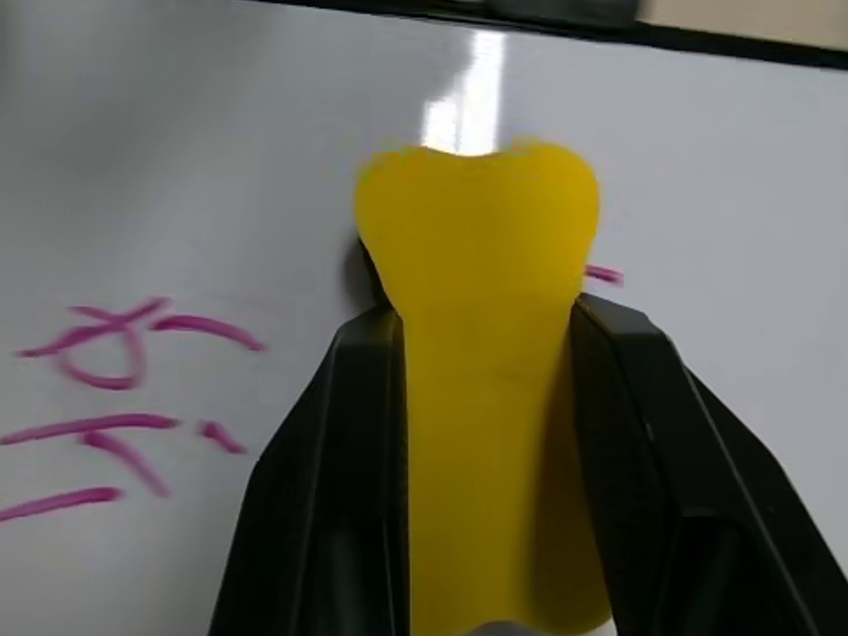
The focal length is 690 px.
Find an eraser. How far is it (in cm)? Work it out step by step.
Pixel: (477, 372)
Edge pixels: (474, 155), (496, 621)
Size in pixels = √((496 − 474)² + (621 − 155)²) = 467 px
True size ≈ 6.0 cm
Distance = focal length × true size ÷ size in pixels = 690 × 6.0 ÷ 467 = 8.9 cm
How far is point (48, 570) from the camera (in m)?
0.099
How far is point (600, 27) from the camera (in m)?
0.126
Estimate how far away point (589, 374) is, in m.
0.086
